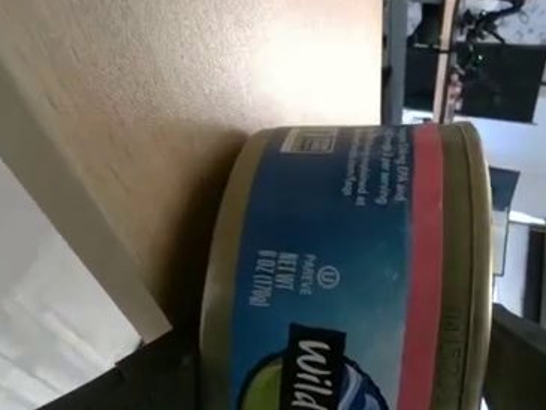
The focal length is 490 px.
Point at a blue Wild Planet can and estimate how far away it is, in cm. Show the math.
Location: (343, 316)
Edge pixels: (202, 316), (489, 316)
Span in the image = 489 - 202 = 287 px
Actual span: about 4.7 cm
Distance from the camera = focal length * actual span / span in the image = 490 * 4.7 / 287 = 8.0 cm
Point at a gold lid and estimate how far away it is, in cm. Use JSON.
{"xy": [477, 344], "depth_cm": 7.7}
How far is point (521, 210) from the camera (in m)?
4.907
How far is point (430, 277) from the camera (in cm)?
7.9
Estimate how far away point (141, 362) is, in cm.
7.7
